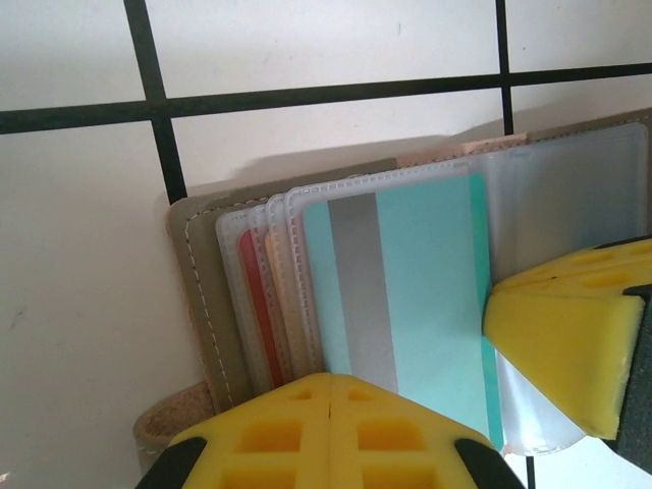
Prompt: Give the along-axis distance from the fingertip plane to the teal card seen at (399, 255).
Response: 2.0cm

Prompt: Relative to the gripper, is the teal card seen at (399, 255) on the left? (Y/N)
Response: N

